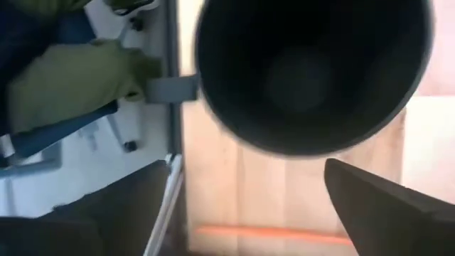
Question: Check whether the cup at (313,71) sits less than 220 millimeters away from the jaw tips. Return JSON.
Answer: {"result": true}

